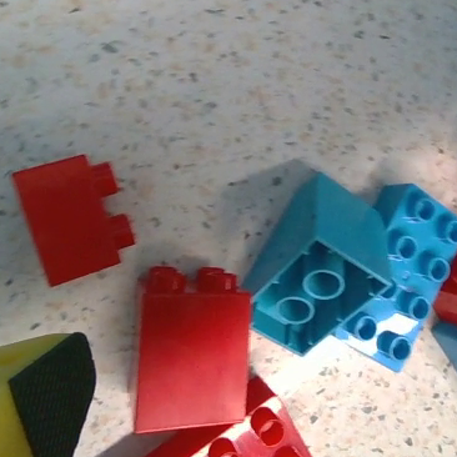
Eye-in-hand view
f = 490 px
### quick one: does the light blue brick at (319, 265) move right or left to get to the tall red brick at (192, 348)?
left

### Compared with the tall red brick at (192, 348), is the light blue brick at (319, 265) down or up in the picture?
up

